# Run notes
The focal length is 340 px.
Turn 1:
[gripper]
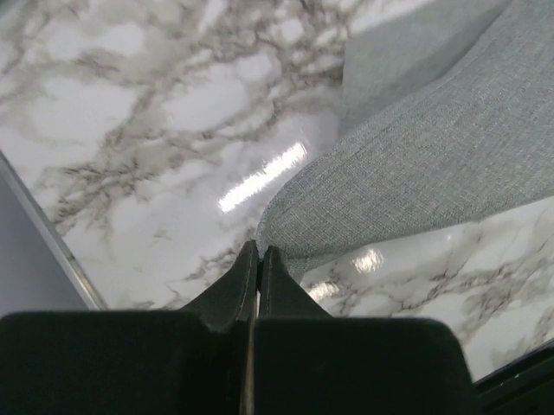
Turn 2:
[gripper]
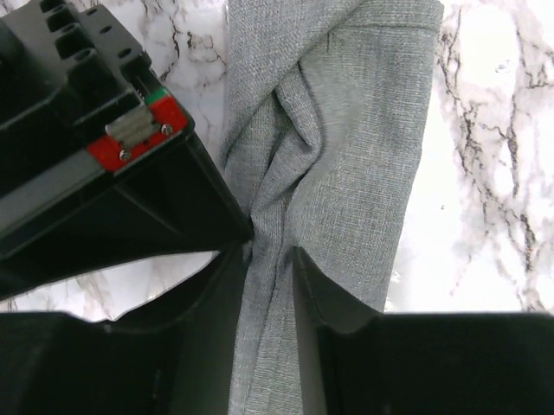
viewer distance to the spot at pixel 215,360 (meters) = 0.089
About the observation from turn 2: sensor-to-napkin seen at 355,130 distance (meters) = 0.154
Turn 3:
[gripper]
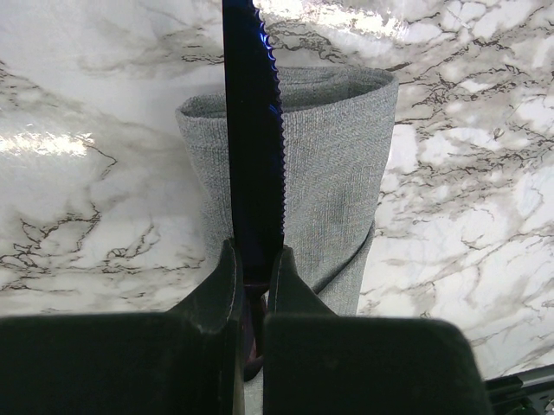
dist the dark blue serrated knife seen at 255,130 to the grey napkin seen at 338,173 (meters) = 0.054
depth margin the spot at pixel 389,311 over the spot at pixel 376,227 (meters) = 0.047
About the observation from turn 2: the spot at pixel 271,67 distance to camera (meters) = 0.142
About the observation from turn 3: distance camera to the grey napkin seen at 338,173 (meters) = 0.148
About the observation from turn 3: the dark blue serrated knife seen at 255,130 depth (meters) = 0.105
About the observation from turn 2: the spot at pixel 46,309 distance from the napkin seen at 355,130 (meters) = 0.187
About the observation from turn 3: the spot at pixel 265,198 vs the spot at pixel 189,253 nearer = spot at pixel 265,198
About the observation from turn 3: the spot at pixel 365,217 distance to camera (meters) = 0.168
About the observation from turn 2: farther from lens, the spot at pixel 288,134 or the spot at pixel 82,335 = spot at pixel 288,134
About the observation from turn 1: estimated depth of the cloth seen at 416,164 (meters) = 0.200
